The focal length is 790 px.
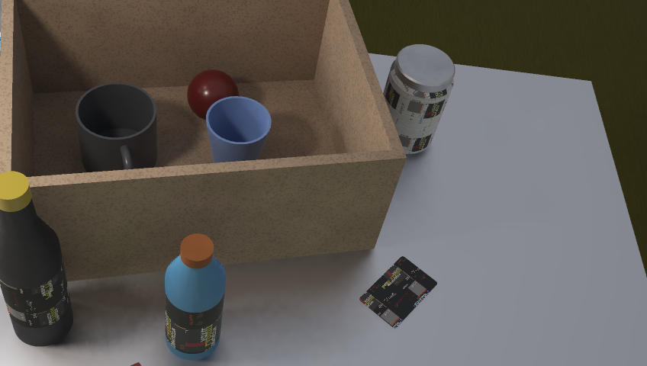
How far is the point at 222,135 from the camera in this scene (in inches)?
39.33

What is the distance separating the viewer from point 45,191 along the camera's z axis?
742 mm

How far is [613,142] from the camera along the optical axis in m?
2.112

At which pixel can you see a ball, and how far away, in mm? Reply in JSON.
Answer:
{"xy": [209, 90], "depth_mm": 992}

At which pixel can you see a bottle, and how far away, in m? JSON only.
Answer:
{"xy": [31, 268], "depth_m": 0.710}

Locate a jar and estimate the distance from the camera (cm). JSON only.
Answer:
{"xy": [418, 94], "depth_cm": 97.2}

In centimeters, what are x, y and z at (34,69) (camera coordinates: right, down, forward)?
(-36.2, -14.3, 99.4)

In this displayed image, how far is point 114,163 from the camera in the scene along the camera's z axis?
924 millimetres

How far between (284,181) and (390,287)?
20.5cm

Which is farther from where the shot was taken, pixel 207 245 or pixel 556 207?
pixel 556 207

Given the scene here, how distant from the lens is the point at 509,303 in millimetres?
938

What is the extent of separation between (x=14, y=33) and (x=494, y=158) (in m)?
0.623

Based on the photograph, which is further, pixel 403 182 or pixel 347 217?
pixel 403 182

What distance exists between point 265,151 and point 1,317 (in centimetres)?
37.2

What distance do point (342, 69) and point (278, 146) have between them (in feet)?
0.438

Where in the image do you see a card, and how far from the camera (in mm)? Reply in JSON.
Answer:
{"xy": [398, 291], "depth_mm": 923}

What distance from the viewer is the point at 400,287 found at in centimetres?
92.7

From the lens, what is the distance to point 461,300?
36.60 inches

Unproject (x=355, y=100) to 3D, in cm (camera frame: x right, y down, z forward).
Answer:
(3.8, -9.8, 93.9)

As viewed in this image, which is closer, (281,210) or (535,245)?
(281,210)

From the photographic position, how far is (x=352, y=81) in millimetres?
947
